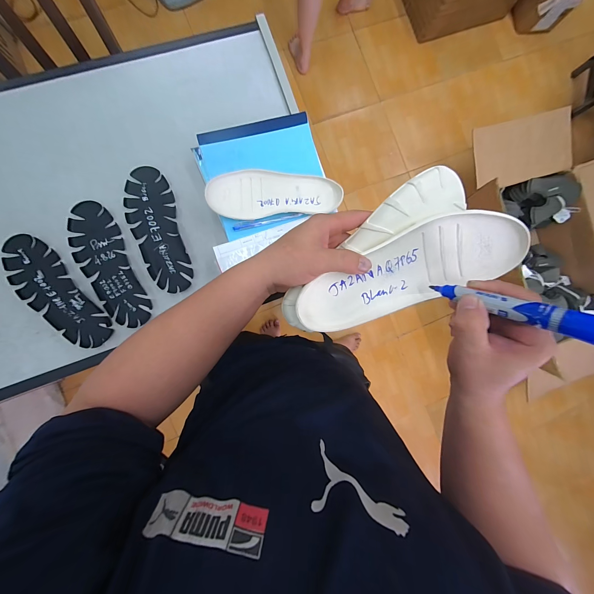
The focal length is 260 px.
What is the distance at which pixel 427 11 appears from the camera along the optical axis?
120.3 cm

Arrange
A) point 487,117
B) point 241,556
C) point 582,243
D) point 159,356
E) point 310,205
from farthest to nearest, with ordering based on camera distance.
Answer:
point 487,117 > point 582,243 > point 310,205 > point 159,356 > point 241,556

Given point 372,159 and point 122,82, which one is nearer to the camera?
point 122,82

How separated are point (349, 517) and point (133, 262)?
51.6cm

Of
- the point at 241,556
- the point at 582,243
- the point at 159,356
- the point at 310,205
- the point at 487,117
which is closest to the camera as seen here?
the point at 241,556

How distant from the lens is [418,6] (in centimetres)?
124.2

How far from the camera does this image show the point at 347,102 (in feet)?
4.278

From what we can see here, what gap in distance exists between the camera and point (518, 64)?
1.373 metres

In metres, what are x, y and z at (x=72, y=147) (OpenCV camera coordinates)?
(-0.436, -0.291, 0.497)

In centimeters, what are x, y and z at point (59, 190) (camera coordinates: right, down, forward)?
(-45.2, -20.2, 48.6)

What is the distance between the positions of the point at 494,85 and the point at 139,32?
1.761 m

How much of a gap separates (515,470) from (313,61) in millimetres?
1730

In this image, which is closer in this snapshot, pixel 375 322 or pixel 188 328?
pixel 188 328

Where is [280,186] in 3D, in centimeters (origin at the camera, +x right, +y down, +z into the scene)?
(-3.1, -20.7, 47.8)

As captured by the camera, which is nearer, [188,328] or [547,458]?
[188,328]

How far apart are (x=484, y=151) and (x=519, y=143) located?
0.559 feet

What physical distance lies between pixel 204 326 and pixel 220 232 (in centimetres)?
31.3

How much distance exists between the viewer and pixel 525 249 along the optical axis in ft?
0.871

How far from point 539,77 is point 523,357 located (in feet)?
6.551

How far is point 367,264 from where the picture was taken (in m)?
0.250

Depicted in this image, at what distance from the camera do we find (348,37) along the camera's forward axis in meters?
1.304

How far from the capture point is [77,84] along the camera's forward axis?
0.493 metres

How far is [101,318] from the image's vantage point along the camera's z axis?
1.578ft
